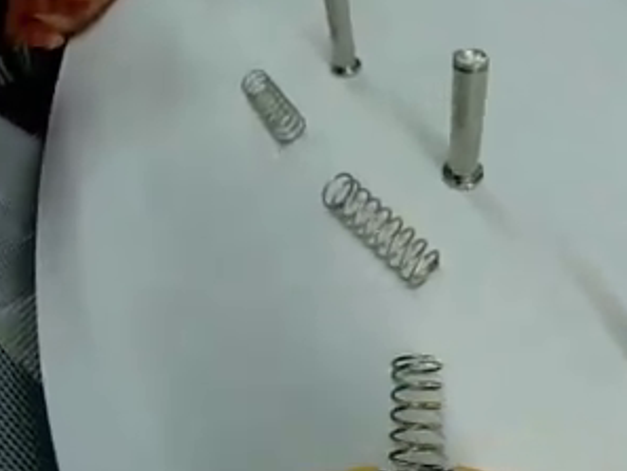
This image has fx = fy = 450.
Which is the more faraway one, pixel (163, 448) or pixel (575, 436)?
Pixel (163, 448)

Is the spring seen at (416, 408) at less than 5.4 centimeters from the camera? (yes/no)
No

Distance of pixel (34, 309) from camera < 30 centimeters? (yes/no)
Yes

How far is pixel (104, 161) from where the picture was taken, in cm?
24.0 centimeters

Straight-line distance, pixel (104, 161) to the spring seen at (416, 408), in cm?
21.5 centimeters

What's the distance from my viewpoint to pixel (427, 167), in cm?
18.0 centimeters

